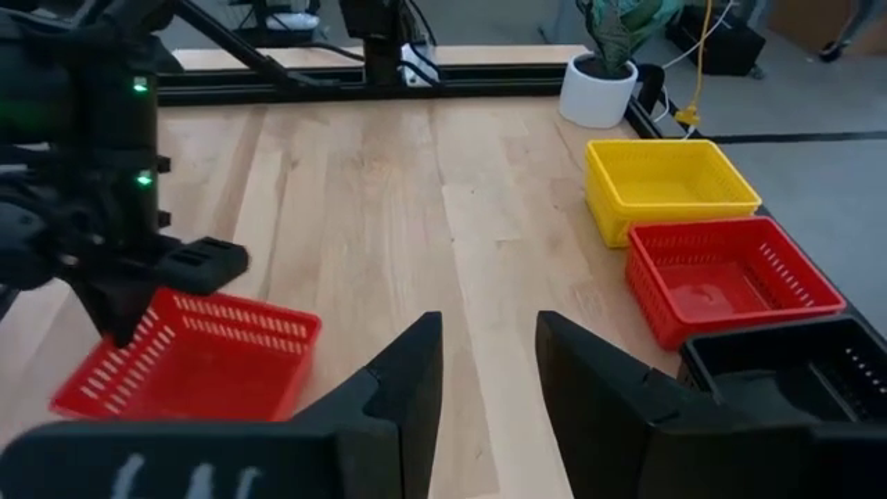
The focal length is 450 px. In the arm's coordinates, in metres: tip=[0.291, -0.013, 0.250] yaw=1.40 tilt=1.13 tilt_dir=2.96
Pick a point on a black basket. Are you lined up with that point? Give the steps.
Black basket: pixel (796, 372)
Spot straight below the gripper: below the image
Gap right in the image ≈ 0.300 m
Gap up in the image ≈ 0.133 m
Image right, in the arm's axes = (cos(yaw), sin(yaw)) = (cos(1.40), sin(1.40)) = (0.170, 0.985)
Image up, in the arm's axes = (-sin(yaw), cos(yaw)) = (-0.985, 0.170)
Move = gap right · image right + gap up · image up = 0.300 · (0.170, 0.985) + 0.133 · (-0.985, 0.170) = (-0.080, 0.318) m
New position = tip + move = (0.291, -0.013) + (-0.080, 0.318) = (0.211, 0.305) m
Distance to move = √((-0.080)² + 0.318²) = 0.328 m
Lined up (within 0.02 m)? 0.328 ≥ 0.02, so no
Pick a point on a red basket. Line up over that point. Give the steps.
Red basket: pixel (722, 276)
Spot straight below the gripper: below the image
Gap right in the image ≈ 0.281 m
Gap up in the image ≈ 0.241 m
Image right, in the arm's axes = (cos(yaw), sin(yaw)) = (cos(1.40), sin(1.40)) = (0.170, 0.985)
Image up, in the arm's axes = (-sin(yaw), cos(yaw)) = (-0.985, 0.170)
Move = gap right · image right + gap up · image up = 0.281 · (0.170, 0.985) + 0.241 · (-0.985, 0.170) = (-0.190, 0.318) m
New position = tip + move = (0.291, -0.013) + (-0.190, 0.318) = (0.101, 0.305) m
Distance to move = √((-0.190)² + 0.318²) = 0.370 m
Lined up already (within 0.02 m)? 0.370 ≥ 0.02, so no
